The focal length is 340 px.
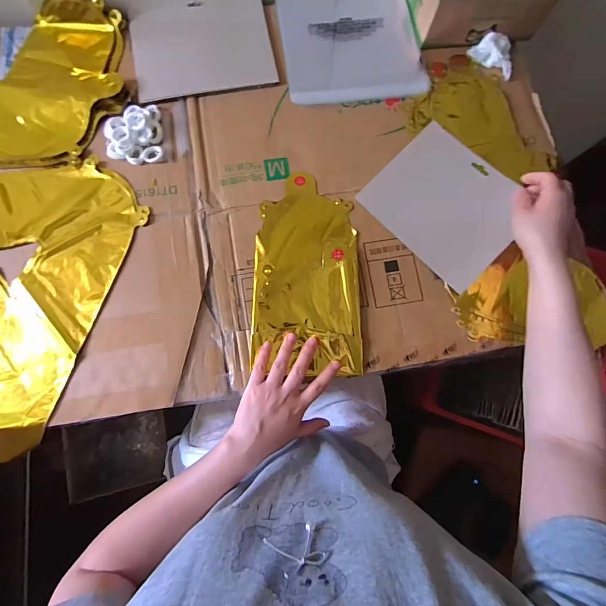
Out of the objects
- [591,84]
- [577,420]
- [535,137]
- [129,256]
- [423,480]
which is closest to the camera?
[577,420]

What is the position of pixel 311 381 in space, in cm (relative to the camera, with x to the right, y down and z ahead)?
(1.1, 9.9, 42.6)

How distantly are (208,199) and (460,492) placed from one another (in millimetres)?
790

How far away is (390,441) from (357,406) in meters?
0.14

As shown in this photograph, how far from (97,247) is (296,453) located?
0.37 meters

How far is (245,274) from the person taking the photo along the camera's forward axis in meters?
0.45

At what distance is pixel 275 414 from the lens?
1.317ft

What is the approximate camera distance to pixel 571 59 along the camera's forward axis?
1.10 meters

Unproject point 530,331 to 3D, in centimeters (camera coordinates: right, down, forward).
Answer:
(27.2, 3.4, 40.5)

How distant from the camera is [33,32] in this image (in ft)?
1.67

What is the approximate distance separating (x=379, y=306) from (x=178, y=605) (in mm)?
351

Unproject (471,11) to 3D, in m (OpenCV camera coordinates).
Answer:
(0.237, -0.411, 0.479)

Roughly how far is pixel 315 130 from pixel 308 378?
0.35 m

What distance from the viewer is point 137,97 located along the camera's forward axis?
48.5cm

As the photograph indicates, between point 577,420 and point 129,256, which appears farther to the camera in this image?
point 129,256

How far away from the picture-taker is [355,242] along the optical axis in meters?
0.46

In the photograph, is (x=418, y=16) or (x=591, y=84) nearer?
(x=418, y=16)

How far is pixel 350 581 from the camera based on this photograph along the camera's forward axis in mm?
238

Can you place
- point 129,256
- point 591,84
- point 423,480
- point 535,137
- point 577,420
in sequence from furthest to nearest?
point 591,84
point 423,480
point 535,137
point 129,256
point 577,420

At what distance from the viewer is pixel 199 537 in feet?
0.90

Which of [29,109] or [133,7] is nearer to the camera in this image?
[29,109]

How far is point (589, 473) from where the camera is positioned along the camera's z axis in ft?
1.03

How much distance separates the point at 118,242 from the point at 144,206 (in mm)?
59
